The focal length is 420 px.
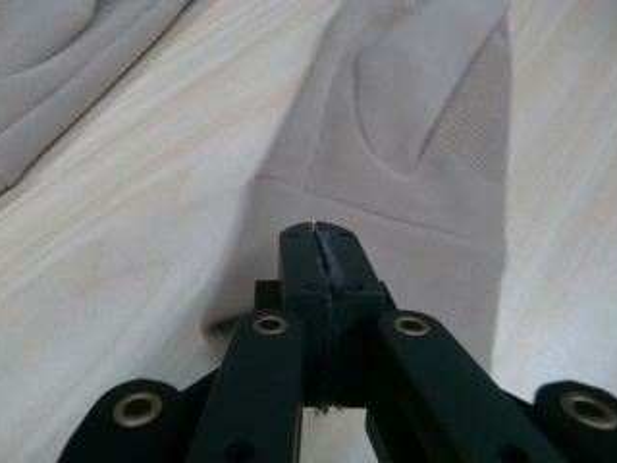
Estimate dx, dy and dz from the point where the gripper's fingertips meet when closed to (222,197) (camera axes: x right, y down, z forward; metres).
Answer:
(-0.032, -0.020, 0.036)

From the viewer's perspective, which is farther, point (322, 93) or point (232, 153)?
point (322, 93)

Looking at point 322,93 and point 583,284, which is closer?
point 583,284

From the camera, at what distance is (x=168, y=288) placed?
13.2 cm

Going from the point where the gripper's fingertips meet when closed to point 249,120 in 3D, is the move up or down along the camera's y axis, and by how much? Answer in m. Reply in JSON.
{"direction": "up", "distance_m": 0.052}

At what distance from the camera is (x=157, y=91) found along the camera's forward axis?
0.169m

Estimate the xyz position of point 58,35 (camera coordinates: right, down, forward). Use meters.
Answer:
(-0.107, -0.084, 0.170)

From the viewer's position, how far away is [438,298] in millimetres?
144

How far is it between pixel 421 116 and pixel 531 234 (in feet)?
0.207

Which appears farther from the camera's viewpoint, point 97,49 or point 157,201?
point 97,49

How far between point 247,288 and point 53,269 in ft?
0.209

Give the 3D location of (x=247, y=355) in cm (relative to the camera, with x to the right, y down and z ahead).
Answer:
(-0.9, 1.9, 6.3)

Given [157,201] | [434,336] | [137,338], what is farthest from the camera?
[157,201]

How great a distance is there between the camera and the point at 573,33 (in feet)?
0.746

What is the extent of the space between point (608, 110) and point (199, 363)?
210mm

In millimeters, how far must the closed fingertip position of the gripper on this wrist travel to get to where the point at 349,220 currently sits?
38

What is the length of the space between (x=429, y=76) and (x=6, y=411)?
0.651 feet

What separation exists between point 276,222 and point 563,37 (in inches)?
7.48

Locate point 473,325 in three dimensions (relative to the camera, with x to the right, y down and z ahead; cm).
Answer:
(5.4, 3.1, 14.1)

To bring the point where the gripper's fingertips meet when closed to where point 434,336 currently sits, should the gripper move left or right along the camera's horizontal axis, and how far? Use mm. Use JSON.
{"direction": "right", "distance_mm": 20}

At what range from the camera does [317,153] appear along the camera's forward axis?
0.542 feet

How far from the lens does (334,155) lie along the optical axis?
165 mm

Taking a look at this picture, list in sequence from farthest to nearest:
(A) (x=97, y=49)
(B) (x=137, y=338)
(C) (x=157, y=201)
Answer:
1. (A) (x=97, y=49)
2. (C) (x=157, y=201)
3. (B) (x=137, y=338)

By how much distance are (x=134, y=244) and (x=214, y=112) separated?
6.4 cm

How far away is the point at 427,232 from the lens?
155 millimetres

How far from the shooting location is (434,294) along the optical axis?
144mm

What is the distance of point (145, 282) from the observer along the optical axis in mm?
131
